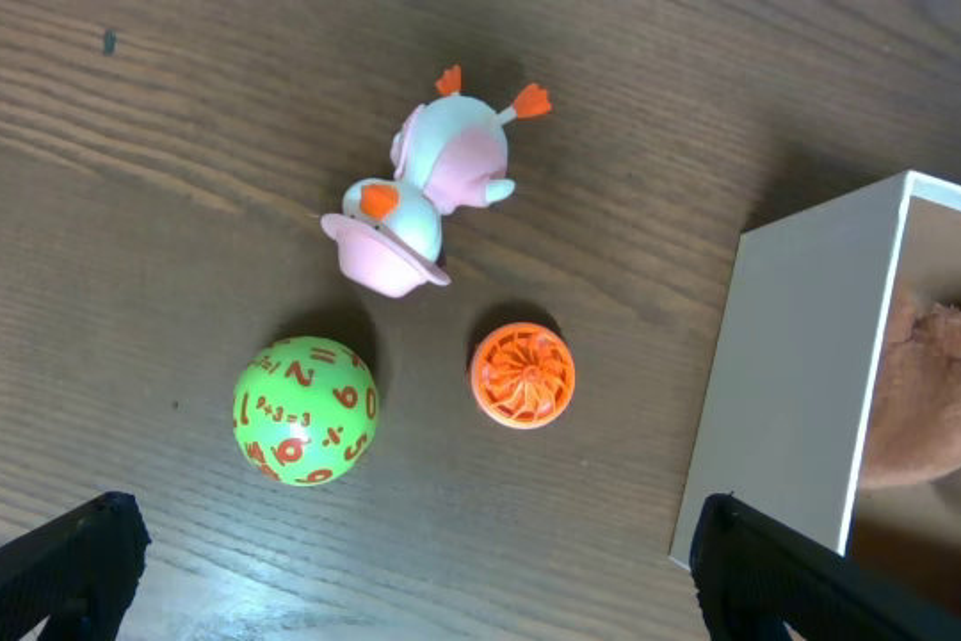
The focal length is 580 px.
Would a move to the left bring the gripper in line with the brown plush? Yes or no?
no

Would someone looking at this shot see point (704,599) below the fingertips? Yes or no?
yes

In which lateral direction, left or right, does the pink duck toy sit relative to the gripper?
right

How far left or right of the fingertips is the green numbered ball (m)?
left 0.040

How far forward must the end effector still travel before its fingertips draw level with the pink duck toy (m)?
0.205

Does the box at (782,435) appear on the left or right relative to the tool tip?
right

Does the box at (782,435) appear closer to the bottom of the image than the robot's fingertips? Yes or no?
no

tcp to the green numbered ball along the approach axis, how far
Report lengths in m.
0.123

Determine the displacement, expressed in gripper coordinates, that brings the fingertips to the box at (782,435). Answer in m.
right 0.163 / down 0.082 / forward 0.132

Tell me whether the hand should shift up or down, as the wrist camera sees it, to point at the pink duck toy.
up

